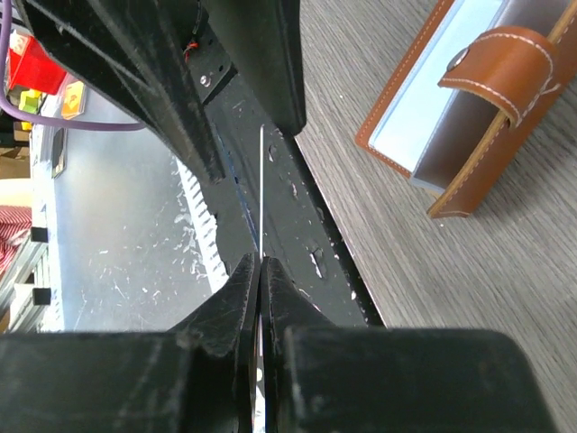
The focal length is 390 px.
Q: Give me the depth of the card seen at <261, 193>. Tell me briefly.
A: I'd say 31.1 cm.
Q: Depth to the spot at <25, 91>, please. Tell me briefly.
A: Approximately 88.5 cm.
Q: Could you estimate how far the spot at <267, 287> is from the camera? Tell me briefly.
A: Somewhere near 10.5 cm.
Q: Which would the camera see as farther away: the spot at <199, 191> or the spot at <352, 241>? Tell me briefly.
A: The spot at <199, 191> is deeper.
Q: Depth check: which is nearer the camera, the spot at <16, 229> or the spot at <250, 313>? Tell me briefly.
A: That would be the spot at <250, 313>.
Q: Depth to the spot at <383, 250>, please. Tell me briefly.
A: 23.8 cm, roughly.
Q: Give me the direct distance from the spot at <25, 91> to the spot at <383, 250>. Tell me briefly.
A: ~99.1 cm
